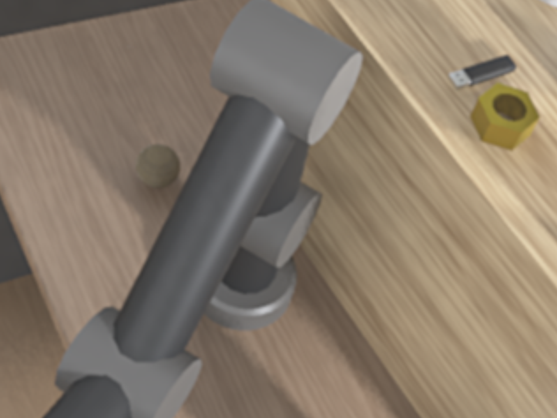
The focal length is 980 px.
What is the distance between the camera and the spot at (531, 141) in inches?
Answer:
26.0
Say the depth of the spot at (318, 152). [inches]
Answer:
31.9
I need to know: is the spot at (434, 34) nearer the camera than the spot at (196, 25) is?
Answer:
yes
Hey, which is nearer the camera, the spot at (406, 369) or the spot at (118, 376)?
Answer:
spot at (118, 376)
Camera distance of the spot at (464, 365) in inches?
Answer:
28.8
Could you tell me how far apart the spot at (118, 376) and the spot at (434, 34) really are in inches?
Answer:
12.8
